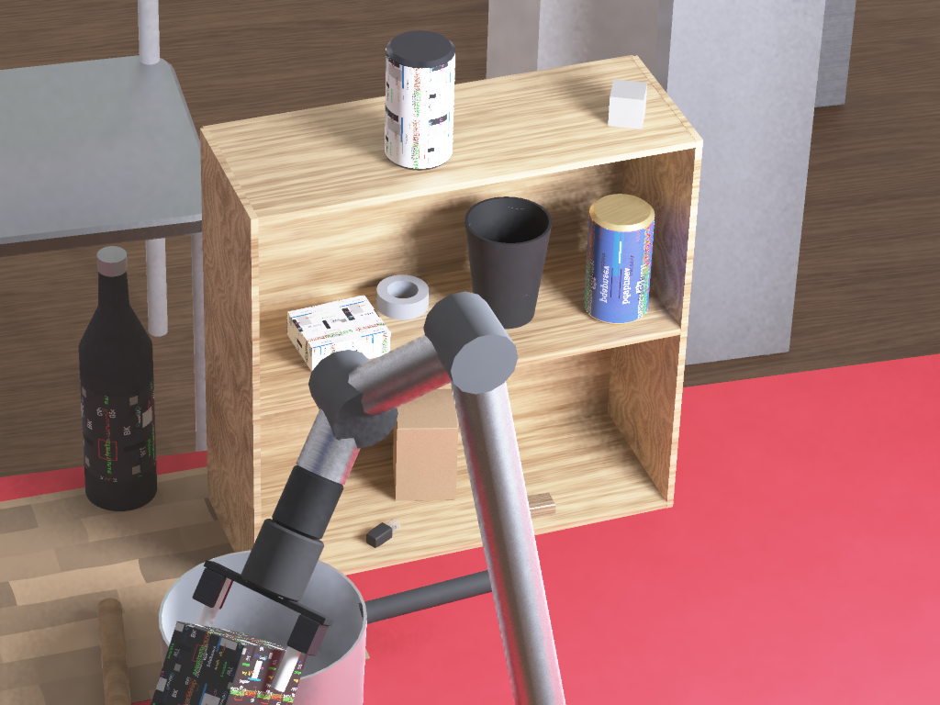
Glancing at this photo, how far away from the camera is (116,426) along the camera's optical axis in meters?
3.470

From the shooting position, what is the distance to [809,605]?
11.303ft

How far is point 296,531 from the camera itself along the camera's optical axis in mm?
2846

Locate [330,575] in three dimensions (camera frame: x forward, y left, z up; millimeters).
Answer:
(3294, 136, -218)

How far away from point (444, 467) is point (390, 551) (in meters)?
0.111

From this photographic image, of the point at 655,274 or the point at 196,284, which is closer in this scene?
the point at 655,274

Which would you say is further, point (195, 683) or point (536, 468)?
point (536, 468)

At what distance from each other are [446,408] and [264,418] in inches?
7.52

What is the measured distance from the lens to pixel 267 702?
286.7 cm

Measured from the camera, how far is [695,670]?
3358 mm

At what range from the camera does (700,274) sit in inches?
188.08

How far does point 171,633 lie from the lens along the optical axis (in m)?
3.280

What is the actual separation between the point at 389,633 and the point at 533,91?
0.565 meters

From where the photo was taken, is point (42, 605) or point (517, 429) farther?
point (517, 429)

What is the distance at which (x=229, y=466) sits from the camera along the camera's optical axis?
3439mm

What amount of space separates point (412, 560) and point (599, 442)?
0.283 meters

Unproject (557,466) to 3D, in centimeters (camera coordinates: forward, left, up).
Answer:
(360.7, -9.4, -12.3)
